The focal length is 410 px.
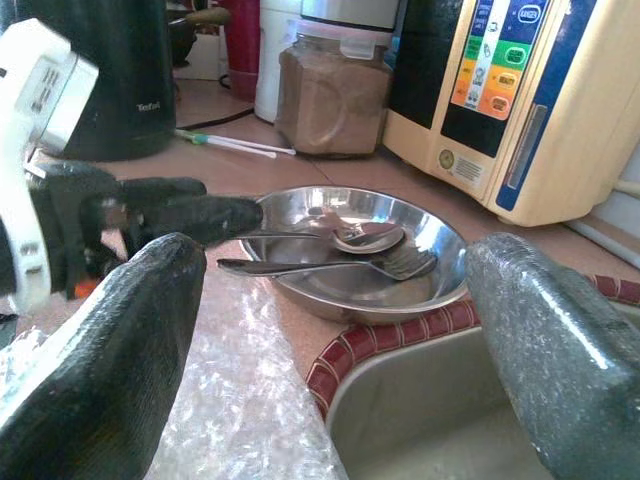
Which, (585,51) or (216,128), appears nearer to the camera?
(585,51)

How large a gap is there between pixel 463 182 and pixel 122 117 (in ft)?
1.131

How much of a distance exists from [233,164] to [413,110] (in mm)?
211

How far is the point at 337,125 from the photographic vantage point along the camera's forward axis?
464 mm

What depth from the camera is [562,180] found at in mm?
338

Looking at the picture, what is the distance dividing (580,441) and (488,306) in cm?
3.0

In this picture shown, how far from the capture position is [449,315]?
0.890 ft

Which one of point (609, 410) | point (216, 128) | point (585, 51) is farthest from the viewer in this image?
point (216, 128)

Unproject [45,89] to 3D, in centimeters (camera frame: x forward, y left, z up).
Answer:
(15.5, 10.6, 5.6)

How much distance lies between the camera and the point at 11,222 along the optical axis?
14.0cm

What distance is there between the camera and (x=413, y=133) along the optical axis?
17.69 inches

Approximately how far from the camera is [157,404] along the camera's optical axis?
0.229 feet

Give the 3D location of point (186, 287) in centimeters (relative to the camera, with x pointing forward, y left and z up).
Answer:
(8.5, 2.8, -1.1)

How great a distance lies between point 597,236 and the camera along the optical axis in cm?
38.4

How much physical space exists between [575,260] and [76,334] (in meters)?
0.396

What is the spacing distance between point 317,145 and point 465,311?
0.270m

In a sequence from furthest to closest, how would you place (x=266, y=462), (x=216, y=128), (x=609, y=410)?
1. (x=216, y=128)
2. (x=266, y=462)
3. (x=609, y=410)

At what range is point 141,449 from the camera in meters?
0.065

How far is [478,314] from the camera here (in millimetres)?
93

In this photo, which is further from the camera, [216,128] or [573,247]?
[216,128]

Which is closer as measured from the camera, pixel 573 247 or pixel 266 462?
pixel 266 462

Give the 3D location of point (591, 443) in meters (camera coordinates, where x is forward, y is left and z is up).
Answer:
(0.061, -0.042, -0.032)

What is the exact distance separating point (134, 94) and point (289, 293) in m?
0.288
